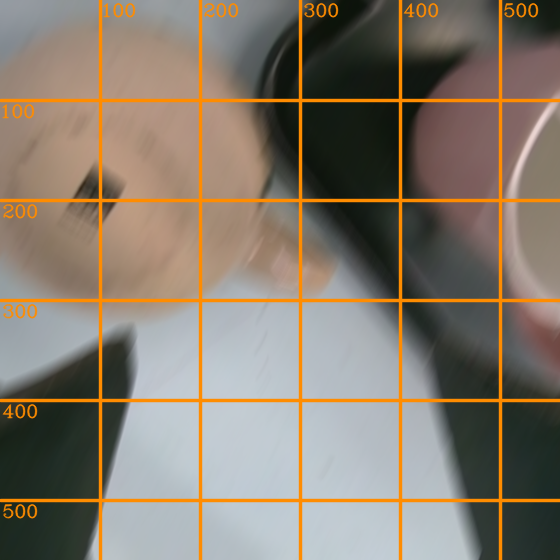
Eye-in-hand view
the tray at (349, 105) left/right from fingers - 0.030 meters right.
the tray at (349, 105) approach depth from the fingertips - 0.123 meters.
